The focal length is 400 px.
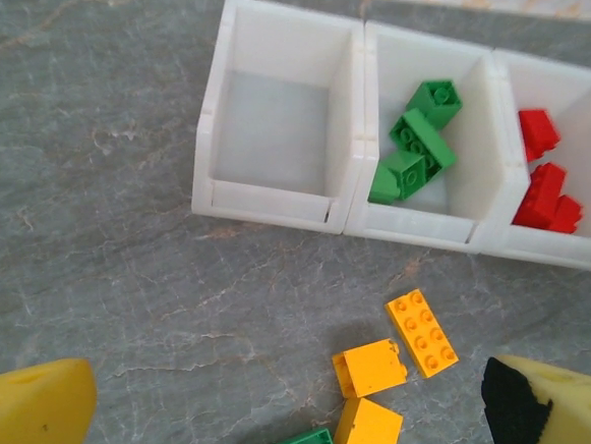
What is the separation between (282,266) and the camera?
33.1 centimetres

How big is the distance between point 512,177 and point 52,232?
1.176ft

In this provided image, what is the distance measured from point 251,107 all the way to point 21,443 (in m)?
0.351

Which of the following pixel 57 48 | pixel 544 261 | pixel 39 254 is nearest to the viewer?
pixel 39 254

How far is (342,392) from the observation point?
0.299 m

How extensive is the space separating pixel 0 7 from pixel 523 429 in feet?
1.686

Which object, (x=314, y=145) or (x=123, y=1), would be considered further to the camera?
(x=123, y=1)

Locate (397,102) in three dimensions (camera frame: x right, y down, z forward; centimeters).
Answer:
(10.4, -12.3, 41.7)

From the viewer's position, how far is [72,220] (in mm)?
311

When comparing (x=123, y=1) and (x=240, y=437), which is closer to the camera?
(x=240, y=437)

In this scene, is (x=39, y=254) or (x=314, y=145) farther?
(x=314, y=145)

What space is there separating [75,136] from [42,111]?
0.040 m

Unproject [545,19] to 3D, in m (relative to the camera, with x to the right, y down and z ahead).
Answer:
(0.329, -0.266, 0.542)

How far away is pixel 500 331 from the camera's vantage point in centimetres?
34.7

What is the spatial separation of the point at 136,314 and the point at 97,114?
18.6 cm

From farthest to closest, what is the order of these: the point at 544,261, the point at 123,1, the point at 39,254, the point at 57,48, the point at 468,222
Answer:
the point at 123,1 > the point at 57,48 > the point at 544,261 > the point at 468,222 > the point at 39,254

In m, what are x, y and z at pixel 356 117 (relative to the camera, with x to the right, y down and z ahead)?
(0.046, -0.079, 0.306)

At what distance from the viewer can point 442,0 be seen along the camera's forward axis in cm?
52.5

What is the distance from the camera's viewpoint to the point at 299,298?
32.3cm

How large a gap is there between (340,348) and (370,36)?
0.857 feet

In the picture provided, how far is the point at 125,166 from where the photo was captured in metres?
0.338

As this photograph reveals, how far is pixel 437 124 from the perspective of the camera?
40.0 cm

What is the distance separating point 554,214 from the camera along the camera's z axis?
0.366 meters
